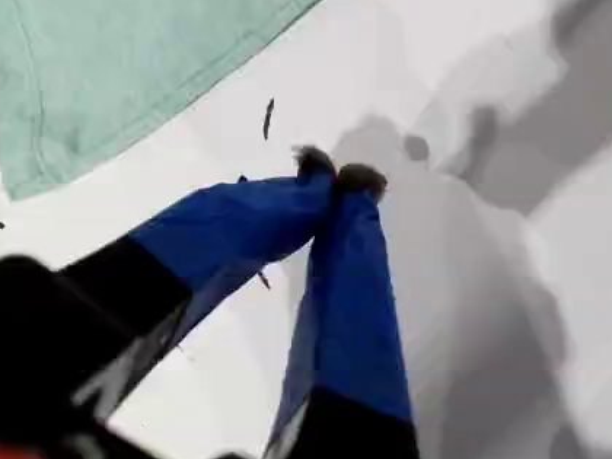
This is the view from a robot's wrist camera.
Q: Please compare the surface at (6, 190) and the surface at (580, 308) and say which is nearer to the camera.
A: the surface at (580, 308)
Q: Give the depth of the surface at (188, 456) relative to the camera. (Unit: m)
A: approx. 0.228 meters
Q: How far are the surface at (456, 101) and the surface at (370, 76) from each other? (Unit: m)
A: approx. 0.023 meters
Q: Give me the range from the camera to the surface at (465, 124). (Unit: m)
A: approx. 0.160 meters
Q: Please tell me the depth of the surface at (284, 47) as seen from the camera. (Unit: m)
A: approx. 0.184 meters
Q: Determine the distance from the surface at (465, 124) to the surface at (580, 308). (Unit: m)
A: approx. 0.047 meters
